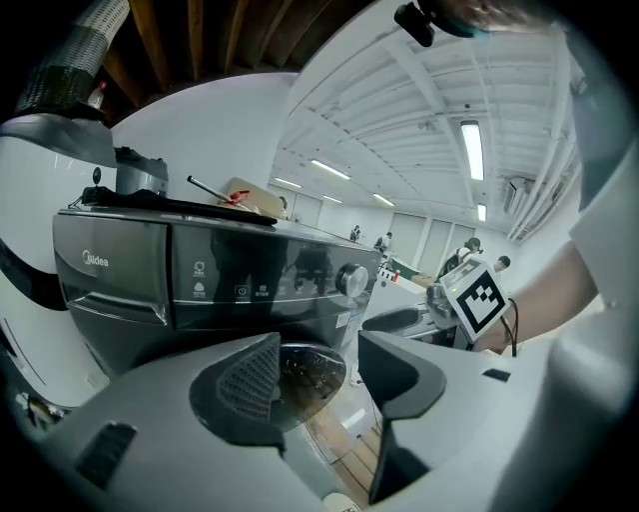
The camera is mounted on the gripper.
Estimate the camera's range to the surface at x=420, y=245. 488.3 cm from the camera.
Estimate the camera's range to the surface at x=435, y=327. 14.5 cm from the camera.
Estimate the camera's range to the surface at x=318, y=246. 22.4 cm from the camera.
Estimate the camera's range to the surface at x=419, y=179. 301.2 cm from the camera.
